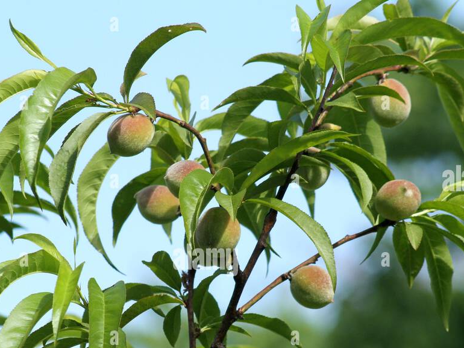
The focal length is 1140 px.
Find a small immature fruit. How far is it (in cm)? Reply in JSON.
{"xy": [391, 105], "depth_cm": 97.4}
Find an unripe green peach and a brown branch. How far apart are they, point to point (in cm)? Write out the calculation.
Unripe green peach: pixel (312, 286), depth ≈ 92.9 cm
Brown branch: pixel (238, 276), depth ≈ 89.9 cm
Offset in the image plane ≈ 6.1 cm
Depth offset = 92.9 - 89.9 = 3.0 cm
Straight-line distance = √(offset in the image plane² + depth offset²) = √(6.1² + 3.0²) = 6.8 cm
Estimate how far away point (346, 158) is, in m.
0.903
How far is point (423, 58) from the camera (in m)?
0.979
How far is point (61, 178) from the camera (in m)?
0.862
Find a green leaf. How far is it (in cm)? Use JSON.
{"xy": [106, 341], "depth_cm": 81.1}
